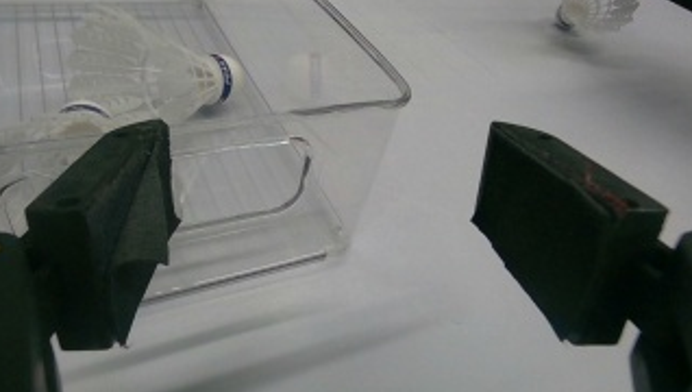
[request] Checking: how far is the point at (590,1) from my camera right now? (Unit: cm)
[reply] 42.0
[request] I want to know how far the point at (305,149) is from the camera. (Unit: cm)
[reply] 14.5
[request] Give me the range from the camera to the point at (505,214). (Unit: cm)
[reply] 10.1
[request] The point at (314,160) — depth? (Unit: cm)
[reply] 15.1
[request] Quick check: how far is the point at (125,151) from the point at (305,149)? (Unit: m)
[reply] 0.067
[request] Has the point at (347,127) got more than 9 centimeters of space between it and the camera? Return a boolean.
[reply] True
